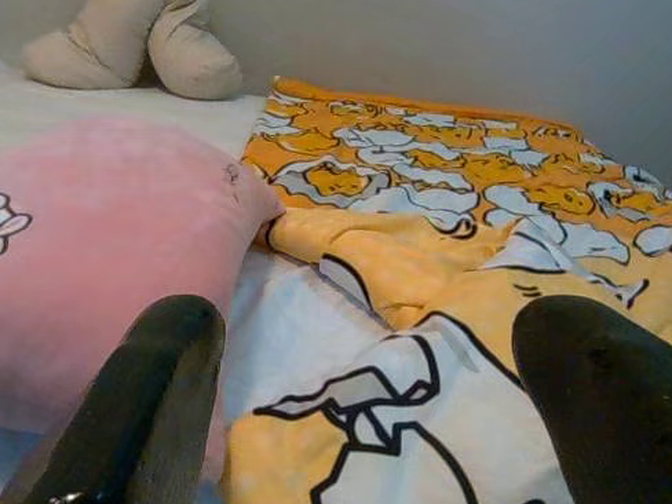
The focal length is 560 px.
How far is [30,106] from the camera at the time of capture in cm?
100.4

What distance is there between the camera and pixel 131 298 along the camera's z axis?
0.994ft

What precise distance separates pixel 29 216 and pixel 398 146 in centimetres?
76.5

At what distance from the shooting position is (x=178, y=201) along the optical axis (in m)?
0.384

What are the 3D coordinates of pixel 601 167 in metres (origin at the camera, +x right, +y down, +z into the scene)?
(0.475, -0.151, 1.018)

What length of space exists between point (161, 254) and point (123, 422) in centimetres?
28.6

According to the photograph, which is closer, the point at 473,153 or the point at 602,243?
the point at 602,243

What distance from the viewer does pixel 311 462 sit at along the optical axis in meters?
0.313

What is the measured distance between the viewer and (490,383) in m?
0.346

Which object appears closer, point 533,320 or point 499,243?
point 533,320

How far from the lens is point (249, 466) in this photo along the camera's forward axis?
31.0 cm

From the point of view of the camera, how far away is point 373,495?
11.77 inches

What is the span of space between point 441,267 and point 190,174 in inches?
8.91

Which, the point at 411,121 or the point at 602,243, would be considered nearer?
the point at 602,243

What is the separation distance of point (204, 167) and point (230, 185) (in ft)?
0.083

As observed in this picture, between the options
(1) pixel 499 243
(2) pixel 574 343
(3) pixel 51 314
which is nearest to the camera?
(2) pixel 574 343

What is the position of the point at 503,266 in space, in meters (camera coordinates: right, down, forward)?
(0.136, 0.012, 0.460)

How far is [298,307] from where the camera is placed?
494mm

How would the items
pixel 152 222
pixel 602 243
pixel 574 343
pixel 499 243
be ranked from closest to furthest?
pixel 574 343 < pixel 152 222 < pixel 499 243 < pixel 602 243

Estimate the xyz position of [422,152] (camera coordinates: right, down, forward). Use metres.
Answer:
(0.149, -0.174, 0.993)

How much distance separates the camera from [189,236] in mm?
362

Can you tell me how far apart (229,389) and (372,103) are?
1024mm
